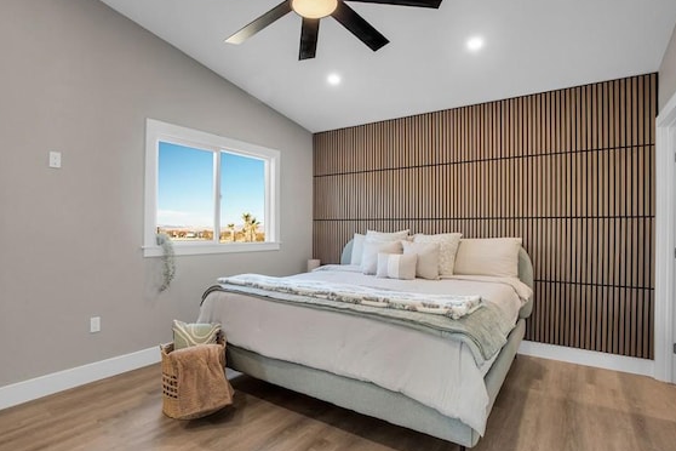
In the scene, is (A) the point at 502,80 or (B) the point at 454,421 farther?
(A) the point at 502,80

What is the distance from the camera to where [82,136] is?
9.85 feet

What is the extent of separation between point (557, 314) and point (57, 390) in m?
4.38

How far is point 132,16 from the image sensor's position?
3.31 metres

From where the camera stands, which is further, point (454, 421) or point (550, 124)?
point (550, 124)

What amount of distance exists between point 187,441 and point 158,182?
7.93 feet

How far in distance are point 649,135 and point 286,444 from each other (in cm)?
378

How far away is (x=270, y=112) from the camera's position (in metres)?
4.75

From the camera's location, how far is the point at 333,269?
13.6ft

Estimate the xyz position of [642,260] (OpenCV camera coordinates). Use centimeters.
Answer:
(263, 30, 335)

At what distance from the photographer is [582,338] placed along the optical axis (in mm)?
3593

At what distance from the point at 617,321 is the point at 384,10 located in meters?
3.33

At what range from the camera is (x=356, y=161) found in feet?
16.6

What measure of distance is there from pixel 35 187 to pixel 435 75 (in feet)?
11.6

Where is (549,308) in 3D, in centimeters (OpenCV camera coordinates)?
(207, 81, 377)

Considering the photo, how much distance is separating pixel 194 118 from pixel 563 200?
3.74m

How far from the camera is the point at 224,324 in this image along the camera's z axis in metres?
2.81

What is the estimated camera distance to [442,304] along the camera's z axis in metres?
2.12

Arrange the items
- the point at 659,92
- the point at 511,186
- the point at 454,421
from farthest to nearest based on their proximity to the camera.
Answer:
1. the point at 511,186
2. the point at 659,92
3. the point at 454,421

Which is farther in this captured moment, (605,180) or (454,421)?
(605,180)

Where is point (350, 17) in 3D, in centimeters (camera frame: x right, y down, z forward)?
(8, -127, 234)

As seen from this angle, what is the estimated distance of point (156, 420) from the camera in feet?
7.87

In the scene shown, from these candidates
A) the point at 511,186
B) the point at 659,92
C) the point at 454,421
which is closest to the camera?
the point at 454,421
